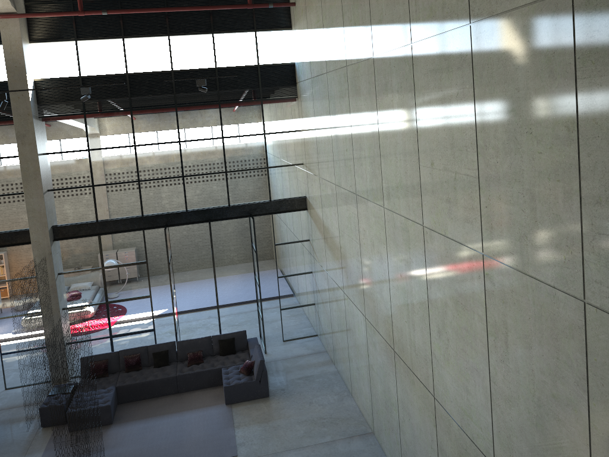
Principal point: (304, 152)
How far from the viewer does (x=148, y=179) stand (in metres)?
13.0

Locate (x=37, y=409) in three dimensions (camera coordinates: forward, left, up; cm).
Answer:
(1162, 595, -573)

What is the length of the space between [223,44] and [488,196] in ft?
31.3

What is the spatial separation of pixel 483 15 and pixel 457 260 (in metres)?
2.65

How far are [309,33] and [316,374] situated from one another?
7840 mm

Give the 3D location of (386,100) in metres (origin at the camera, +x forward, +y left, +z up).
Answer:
(7.45, -1.18, 0.73)

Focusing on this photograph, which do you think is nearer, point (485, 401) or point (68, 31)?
point (485, 401)

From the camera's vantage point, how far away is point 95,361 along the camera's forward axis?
39.6 feet

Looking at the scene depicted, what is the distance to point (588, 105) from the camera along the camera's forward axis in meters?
3.66

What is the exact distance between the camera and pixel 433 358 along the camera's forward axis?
264 inches

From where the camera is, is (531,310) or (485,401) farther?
(485,401)

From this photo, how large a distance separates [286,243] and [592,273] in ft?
34.5

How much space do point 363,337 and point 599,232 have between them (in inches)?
271

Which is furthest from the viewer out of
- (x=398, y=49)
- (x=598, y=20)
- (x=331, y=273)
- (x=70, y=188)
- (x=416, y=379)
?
(x=70, y=188)

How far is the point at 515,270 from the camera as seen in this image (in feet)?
15.5

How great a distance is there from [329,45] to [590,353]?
24.2 ft

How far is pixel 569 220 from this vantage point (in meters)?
3.97

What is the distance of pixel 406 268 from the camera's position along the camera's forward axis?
733 cm

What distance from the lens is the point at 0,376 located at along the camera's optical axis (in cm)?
1334

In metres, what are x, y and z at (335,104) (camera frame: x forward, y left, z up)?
(10.17, -0.60, 0.93)

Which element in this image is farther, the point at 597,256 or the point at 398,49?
the point at 398,49

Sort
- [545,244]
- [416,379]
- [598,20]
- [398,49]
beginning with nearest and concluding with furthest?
[598,20] < [545,244] < [398,49] < [416,379]

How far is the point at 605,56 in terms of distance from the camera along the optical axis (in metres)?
3.47
